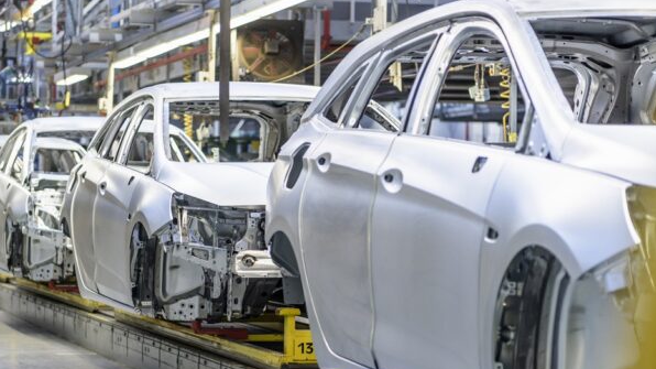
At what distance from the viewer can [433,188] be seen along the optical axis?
468 centimetres

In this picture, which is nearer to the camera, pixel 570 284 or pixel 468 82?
pixel 570 284

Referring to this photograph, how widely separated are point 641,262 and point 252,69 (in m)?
12.0

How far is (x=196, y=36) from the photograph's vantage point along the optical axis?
1407 cm

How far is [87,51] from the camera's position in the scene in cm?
1927

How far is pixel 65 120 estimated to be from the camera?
12.7 metres

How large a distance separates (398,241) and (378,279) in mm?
233

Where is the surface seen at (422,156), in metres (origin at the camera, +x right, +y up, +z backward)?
(0.32, 0.09, -4.86)

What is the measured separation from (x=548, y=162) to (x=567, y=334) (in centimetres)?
51

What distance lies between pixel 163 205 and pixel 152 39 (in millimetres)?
7882

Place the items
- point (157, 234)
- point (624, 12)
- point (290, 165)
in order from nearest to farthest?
point (624, 12) < point (290, 165) < point (157, 234)

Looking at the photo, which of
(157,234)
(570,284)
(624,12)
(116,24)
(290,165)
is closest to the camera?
(570,284)

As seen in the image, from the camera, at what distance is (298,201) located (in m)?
5.70

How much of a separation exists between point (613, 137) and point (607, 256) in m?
0.52

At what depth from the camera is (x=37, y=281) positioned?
12.2 m

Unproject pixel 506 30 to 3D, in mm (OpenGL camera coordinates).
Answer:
(608, 525, -4869)

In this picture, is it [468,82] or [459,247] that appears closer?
[459,247]

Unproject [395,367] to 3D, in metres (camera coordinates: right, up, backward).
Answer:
(0.24, -0.64, -4.99)

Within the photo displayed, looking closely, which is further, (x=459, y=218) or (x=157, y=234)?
(x=157, y=234)

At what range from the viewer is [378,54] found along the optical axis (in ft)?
19.1

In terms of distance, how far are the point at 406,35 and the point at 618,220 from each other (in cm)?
194

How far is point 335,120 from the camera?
599cm

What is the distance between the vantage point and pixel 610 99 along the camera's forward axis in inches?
222
